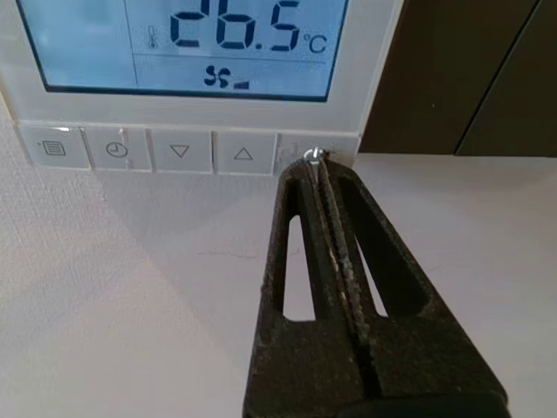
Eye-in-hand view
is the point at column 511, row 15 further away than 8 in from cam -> no
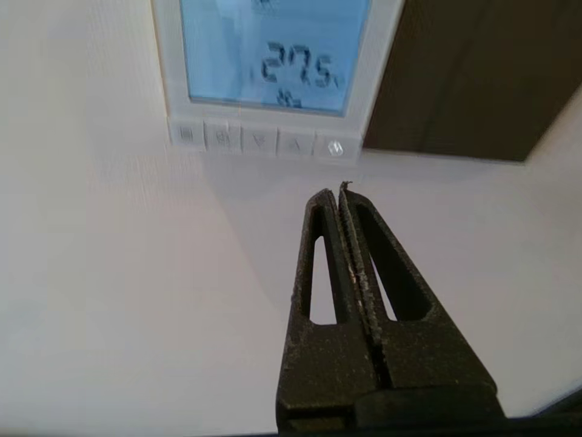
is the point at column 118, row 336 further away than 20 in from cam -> no
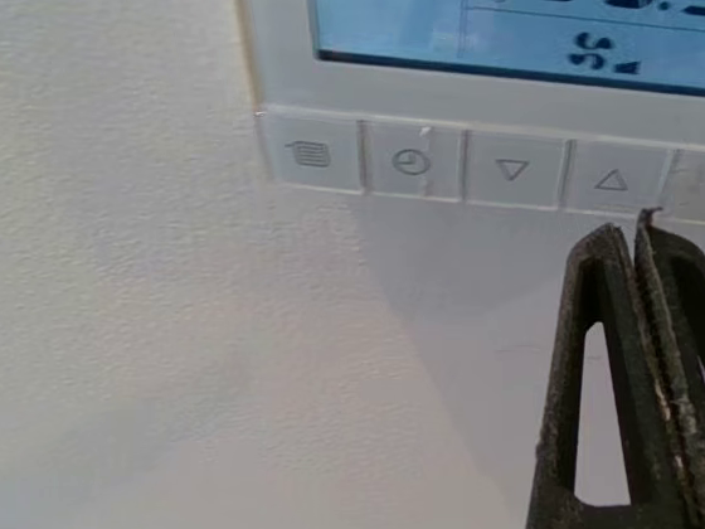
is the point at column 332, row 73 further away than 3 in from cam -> yes
